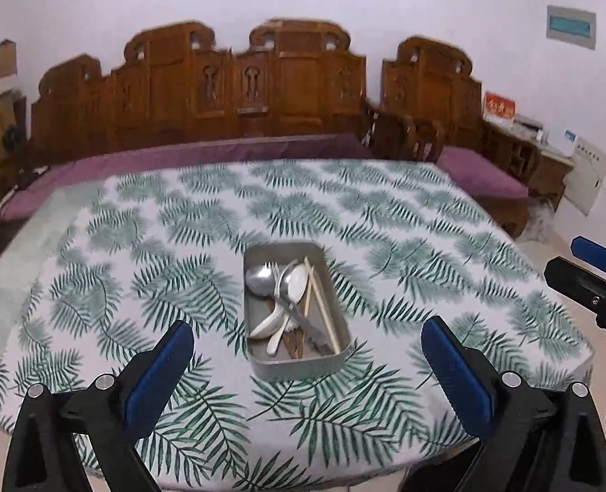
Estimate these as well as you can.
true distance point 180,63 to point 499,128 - 1.82 m.
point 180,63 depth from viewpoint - 1.16 m.
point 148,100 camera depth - 1.21 m.
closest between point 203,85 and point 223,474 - Point 223,474.
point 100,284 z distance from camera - 0.42 m.
